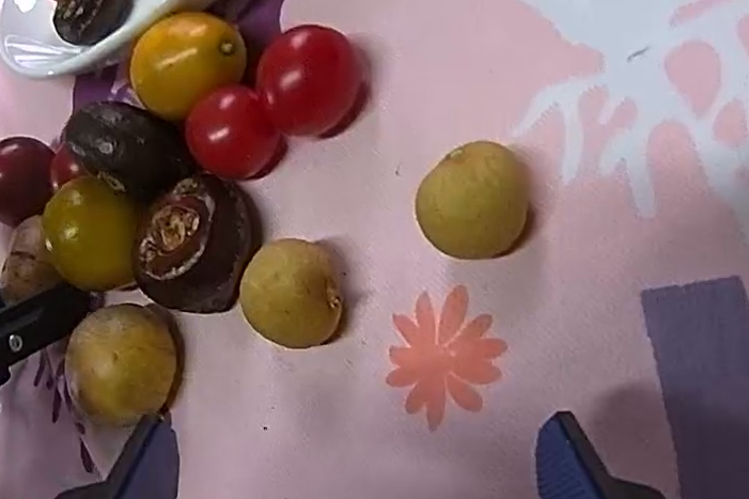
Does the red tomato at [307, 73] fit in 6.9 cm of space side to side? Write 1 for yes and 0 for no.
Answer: 1
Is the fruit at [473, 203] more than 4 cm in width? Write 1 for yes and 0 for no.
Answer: 0
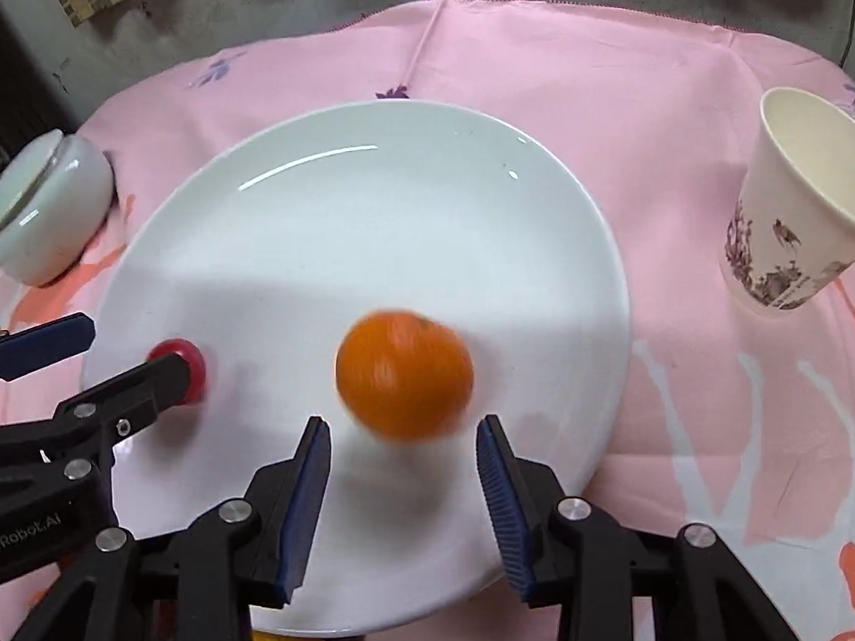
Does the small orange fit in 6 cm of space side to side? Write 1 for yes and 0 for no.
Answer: 1
